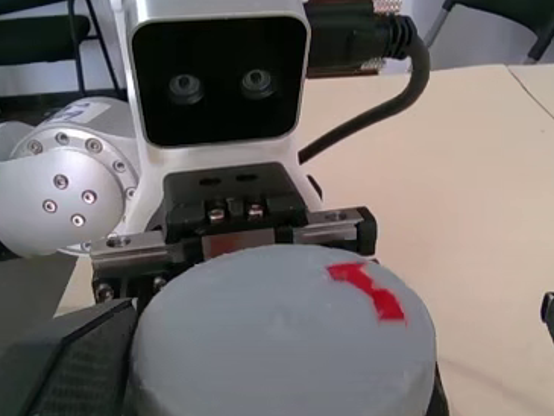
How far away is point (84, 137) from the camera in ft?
0.76

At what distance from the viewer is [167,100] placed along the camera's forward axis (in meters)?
0.15

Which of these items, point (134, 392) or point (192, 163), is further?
point (192, 163)

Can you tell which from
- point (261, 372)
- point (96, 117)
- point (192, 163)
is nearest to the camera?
point (261, 372)

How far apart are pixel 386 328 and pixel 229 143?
0.09 m

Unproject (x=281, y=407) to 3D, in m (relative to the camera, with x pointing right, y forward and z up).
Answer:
(0.001, 0.077, -0.026)

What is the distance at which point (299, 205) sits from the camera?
0.520 feet

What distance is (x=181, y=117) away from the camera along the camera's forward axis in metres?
0.15

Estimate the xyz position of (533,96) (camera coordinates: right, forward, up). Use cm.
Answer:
(23.9, 55.8, 10.3)

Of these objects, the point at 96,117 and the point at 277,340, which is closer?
the point at 277,340

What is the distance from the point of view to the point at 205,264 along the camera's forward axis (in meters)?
0.11

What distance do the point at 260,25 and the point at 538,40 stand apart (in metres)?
1.15

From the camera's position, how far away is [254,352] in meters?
0.09

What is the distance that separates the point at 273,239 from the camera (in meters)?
0.15

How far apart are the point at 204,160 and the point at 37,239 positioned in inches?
4.26

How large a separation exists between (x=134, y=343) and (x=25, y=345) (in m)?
0.02

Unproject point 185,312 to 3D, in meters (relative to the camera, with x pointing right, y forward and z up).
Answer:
(-0.015, 0.096, -0.017)

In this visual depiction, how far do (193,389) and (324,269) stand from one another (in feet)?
0.11

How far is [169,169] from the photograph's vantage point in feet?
0.56

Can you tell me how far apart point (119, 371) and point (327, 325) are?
33 mm

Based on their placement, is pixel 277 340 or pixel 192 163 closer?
pixel 277 340

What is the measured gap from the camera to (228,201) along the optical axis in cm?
15.7

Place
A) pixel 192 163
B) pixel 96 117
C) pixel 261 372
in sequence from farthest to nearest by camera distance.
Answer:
pixel 96 117
pixel 192 163
pixel 261 372
